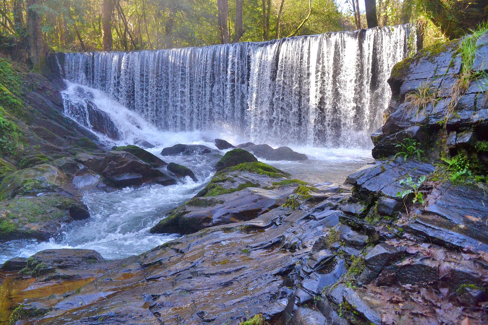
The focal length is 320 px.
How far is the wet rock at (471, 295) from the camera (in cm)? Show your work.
Edge pixels: (456, 293), (483, 293)
Real span ≈ 15.3 cm
Span in the image = 483 - 456 = 27 px
Depth = focal length · real span / span in the image = 320 · 15.3 / 27 = 181.3 cm
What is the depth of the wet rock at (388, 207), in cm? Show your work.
Edge pixels: (377, 206), (402, 206)
Real span ≈ 21.1 cm
Span in the image = 402 - 377 = 25 px
Depth = focal length · real span / span in the image = 320 · 21.1 / 25 = 270.1 cm
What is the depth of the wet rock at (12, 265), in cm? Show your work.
Edge pixels: (0, 267), (27, 264)
Real span ≈ 37.4 cm
Span in the image = √((27 - 0)² + (267 - 264)²) = 27 px
Depth = focal length · real span / span in the image = 320 · 37.4 / 27 = 443.3 cm
